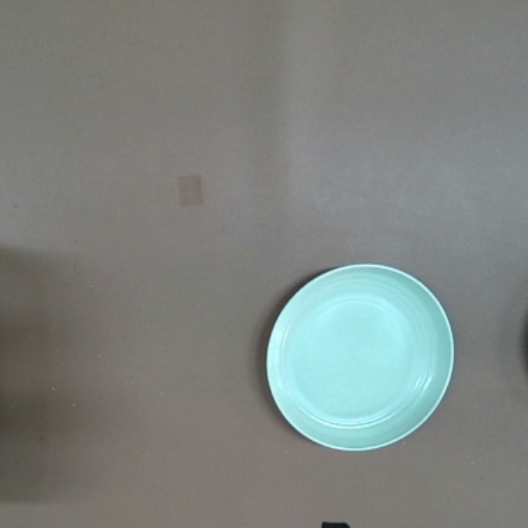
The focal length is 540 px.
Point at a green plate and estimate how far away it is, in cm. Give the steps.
Position in the image: (363, 343)
Edges: (268, 357), (453, 357)
Apparent span = 453 - 268 = 185 px
True span ~ 19.7 cm
Depth = focal length * true span / apparent span = 540 * 19.7 / 185 = 57.5 cm
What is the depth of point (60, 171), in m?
0.544
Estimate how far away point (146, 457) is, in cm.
59.4
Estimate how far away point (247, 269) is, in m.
0.568
